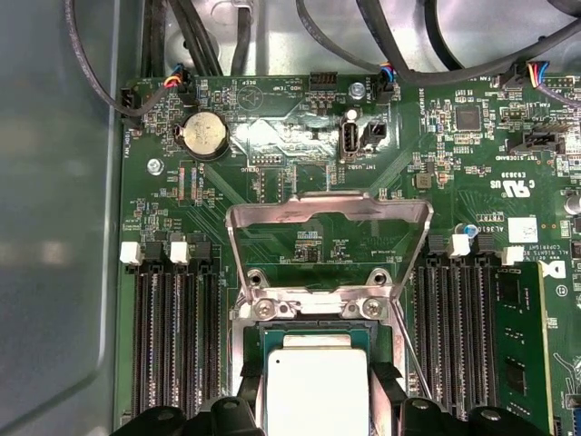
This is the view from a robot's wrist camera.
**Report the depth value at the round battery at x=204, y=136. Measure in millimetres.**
163 millimetres

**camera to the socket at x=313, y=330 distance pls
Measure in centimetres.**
15.2 centimetres

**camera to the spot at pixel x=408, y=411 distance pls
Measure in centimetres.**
10.0 centimetres

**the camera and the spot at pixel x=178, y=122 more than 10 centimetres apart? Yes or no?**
yes

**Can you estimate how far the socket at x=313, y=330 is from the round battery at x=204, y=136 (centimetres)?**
9.8 centimetres

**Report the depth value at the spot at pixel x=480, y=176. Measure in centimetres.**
16.5 centimetres

